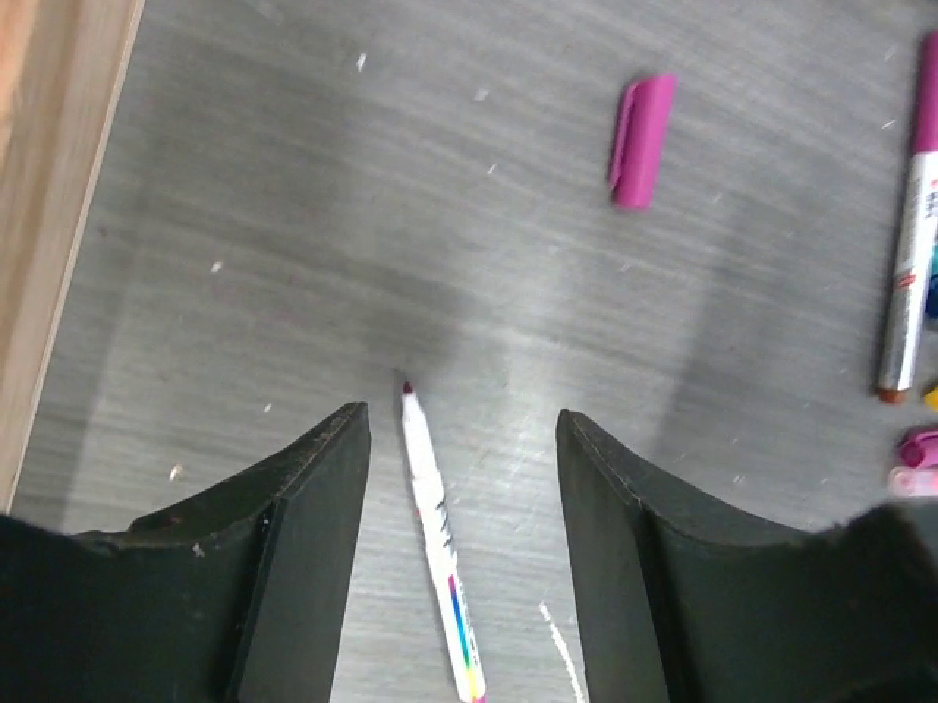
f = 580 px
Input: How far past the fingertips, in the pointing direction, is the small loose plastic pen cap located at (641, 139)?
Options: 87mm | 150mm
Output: 87mm
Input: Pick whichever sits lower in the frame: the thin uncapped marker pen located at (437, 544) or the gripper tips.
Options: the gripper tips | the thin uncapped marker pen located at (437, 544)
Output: the thin uncapped marker pen located at (437, 544)
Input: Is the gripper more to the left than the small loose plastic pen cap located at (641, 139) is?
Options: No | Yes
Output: Yes
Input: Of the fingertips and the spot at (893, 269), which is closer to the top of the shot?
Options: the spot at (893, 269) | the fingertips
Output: the spot at (893, 269)
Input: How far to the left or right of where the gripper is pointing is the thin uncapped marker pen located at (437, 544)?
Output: 9mm left
